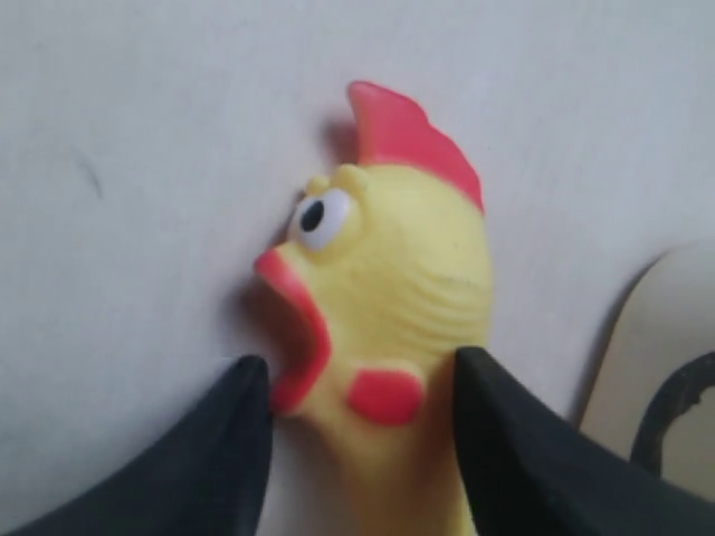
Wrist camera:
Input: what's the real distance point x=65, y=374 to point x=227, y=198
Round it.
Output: About 2 inches, straight-line.
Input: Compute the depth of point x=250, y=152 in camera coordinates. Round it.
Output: About 5 inches.
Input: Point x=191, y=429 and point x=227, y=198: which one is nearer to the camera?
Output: Point x=191, y=429 is in front.
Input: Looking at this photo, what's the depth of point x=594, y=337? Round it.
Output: Maybe 7 inches.
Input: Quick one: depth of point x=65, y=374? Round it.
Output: Close to 4 inches.
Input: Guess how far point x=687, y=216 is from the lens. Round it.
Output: It's 7 inches away.
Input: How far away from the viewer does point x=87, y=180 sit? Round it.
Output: Looks like 4 inches.
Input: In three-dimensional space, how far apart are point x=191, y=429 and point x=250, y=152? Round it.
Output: Straight line: 2 inches.
